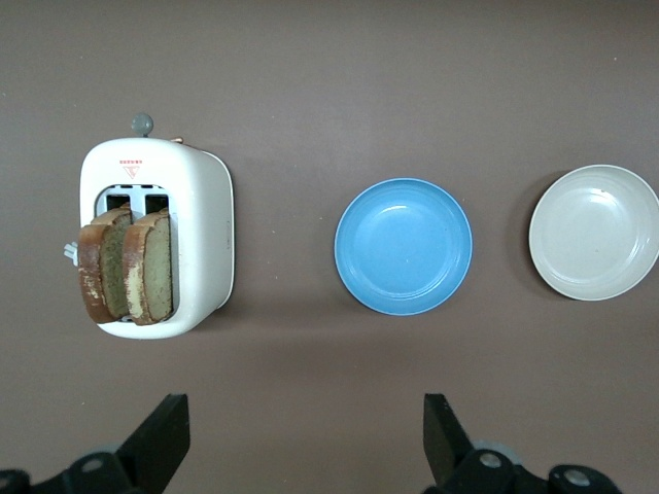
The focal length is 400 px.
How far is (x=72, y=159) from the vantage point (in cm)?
57.9

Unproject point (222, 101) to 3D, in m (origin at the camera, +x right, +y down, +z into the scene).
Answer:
(-0.158, -0.216, 0.571)

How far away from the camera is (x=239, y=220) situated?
591mm

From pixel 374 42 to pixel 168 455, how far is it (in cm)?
57.7

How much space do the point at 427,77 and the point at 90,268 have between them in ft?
1.613

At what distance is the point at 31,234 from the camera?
1.939 feet

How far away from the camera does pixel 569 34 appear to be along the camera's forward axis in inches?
22.25

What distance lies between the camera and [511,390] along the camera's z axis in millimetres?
625

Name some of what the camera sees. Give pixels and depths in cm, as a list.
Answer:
- white toaster (200, 237): 44.2 cm
- beige plate (594, 233): 59.3 cm
- blue plate (404, 245): 59.3 cm

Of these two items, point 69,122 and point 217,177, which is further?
point 69,122

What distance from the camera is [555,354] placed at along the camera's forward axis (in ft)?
2.029

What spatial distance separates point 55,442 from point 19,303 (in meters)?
0.229

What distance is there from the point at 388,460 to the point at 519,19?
694 millimetres

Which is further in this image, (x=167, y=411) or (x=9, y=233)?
(x=9, y=233)

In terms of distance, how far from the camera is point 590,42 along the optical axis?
56.7 cm

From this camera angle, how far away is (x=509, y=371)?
2.038 ft

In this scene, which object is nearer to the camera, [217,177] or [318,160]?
[217,177]

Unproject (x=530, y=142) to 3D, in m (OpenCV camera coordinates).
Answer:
(0.290, -0.160, 0.582)
